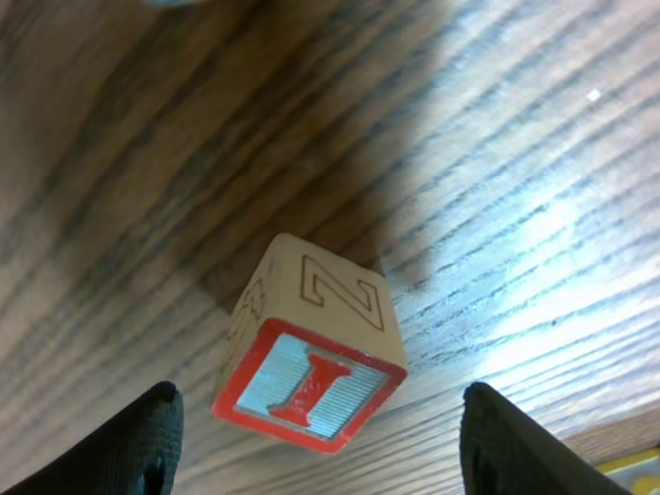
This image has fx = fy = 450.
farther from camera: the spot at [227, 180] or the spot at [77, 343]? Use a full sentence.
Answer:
Ranking the spot at [227, 180] and the spot at [77, 343] by depth, the farther comes out as the spot at [77, 343].
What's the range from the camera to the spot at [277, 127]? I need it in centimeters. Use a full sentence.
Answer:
The depth of the spot at [277, 127] is 8.9 centimetres.
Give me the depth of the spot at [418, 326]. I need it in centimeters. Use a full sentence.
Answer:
From the lens, the spot at [418, 326] is about 11.7 centimetres away.
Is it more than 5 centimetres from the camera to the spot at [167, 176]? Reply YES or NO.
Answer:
YES.
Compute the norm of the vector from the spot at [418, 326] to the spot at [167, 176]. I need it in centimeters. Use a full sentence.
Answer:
Measured point to point, the spot at [418, 326] and the spot at [167, 176] are 7.2 centimetres apart.
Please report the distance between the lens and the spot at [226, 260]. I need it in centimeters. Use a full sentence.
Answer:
The spot at [226, 260] is at a depth of 10.5 centimetres.
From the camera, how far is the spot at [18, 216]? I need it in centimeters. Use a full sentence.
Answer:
The spot at [18, 216] sits 9.7 centimetres from the camera.
